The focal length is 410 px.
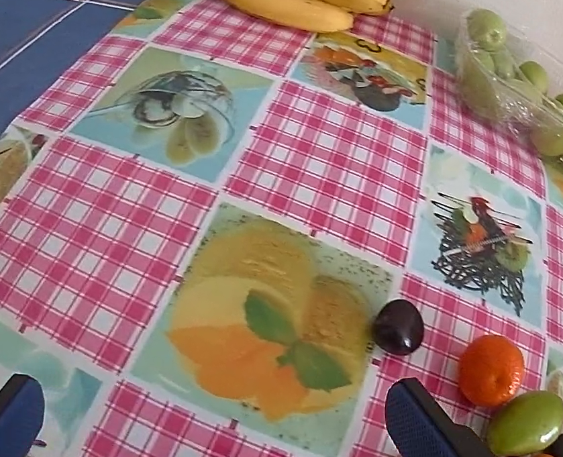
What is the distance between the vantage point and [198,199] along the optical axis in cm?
24.9

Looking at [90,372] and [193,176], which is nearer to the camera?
[90,372]

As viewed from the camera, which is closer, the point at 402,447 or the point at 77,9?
the point at 402,447

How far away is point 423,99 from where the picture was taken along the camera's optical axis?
346 millimetres

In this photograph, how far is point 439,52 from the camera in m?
0.410

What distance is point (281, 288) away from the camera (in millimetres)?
230

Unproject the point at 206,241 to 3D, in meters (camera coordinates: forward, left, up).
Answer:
(0.237, 0.044, -0.007)

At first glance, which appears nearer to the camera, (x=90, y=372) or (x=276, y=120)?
(x=90, y=372)

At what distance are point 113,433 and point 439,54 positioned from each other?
1.502 ft

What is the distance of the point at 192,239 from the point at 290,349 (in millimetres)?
84

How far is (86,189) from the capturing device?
24.1 centimetres

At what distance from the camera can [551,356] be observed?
0.240 metres

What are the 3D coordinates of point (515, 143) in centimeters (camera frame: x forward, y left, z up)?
(35.0, -23.0, 8.4)

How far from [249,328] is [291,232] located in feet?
0.215

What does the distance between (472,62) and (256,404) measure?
0.319 meters

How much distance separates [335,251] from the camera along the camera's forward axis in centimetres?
24.8

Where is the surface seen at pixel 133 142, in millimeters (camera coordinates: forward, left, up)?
(266, 99, 60)

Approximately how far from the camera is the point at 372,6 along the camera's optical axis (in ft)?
1.114

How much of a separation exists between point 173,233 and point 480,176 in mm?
243

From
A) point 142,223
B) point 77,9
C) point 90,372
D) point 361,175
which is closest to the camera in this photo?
point 90,372

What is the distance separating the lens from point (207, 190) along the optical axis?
0.832 ft

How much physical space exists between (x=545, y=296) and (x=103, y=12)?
473 millimetres

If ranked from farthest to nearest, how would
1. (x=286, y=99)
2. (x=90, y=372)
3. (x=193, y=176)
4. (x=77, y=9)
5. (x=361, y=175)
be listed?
(x=77, y=9) → (x=286, y=99) → (x=361, y=175) → (x=193, y=176) → (x=90, y=372)
